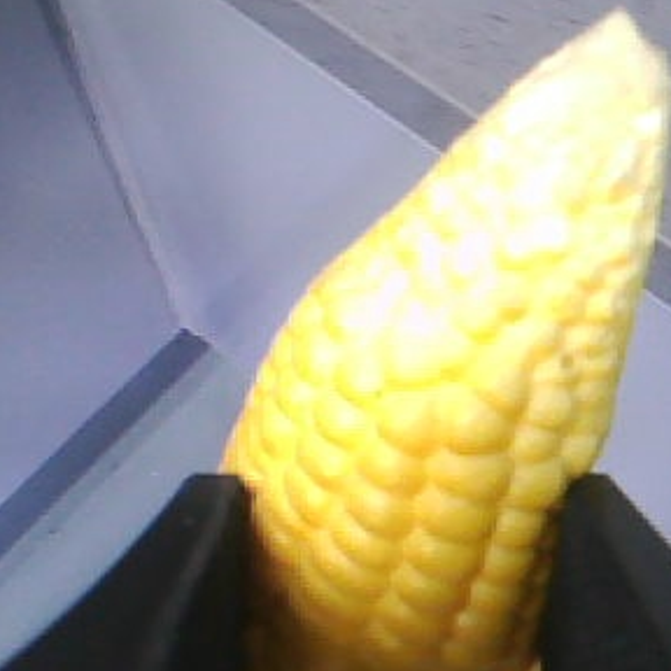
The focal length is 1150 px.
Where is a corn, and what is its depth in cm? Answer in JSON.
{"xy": [432, 399], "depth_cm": 10.9}
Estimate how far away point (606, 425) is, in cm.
11.8
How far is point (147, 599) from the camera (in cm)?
8.9
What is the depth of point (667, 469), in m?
0.635
